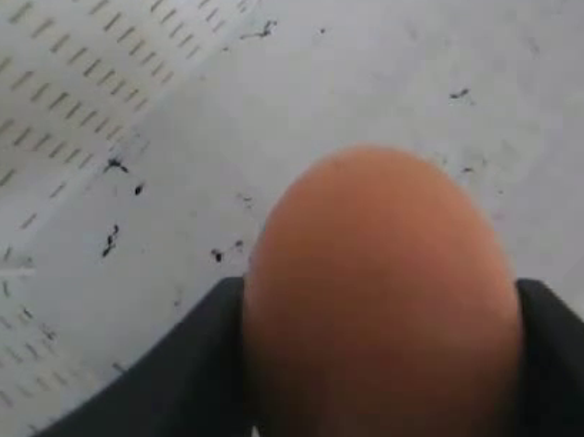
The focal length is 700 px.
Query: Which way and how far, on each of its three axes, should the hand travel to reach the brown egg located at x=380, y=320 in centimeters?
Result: left 0.1cm / up 1.8cm / back 2.2cm
